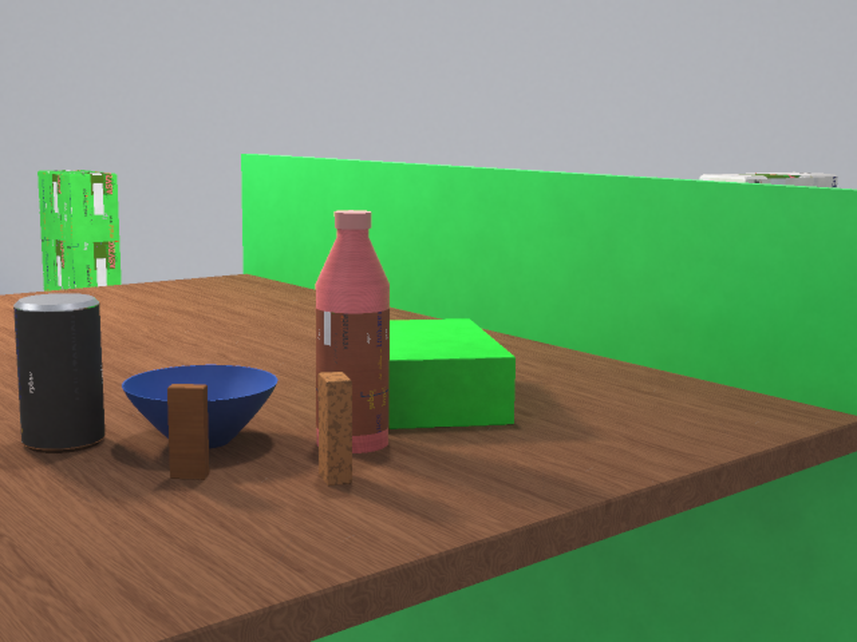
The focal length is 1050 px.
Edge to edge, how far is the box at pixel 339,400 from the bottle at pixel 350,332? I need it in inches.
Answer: 1.8 in
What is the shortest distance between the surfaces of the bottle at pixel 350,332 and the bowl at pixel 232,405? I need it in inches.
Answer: 1.3 in
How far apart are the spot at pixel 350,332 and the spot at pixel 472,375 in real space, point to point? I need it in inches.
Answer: 5.6 in
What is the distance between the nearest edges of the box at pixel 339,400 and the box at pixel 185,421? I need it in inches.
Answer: 3.3 in
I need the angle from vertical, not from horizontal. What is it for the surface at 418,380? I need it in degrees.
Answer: 0°
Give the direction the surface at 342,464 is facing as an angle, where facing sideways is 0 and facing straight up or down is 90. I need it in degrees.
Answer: 0°
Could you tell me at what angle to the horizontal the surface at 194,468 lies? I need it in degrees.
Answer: 90°
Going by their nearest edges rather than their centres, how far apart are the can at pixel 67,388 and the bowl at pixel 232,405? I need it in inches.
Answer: 0.7 in
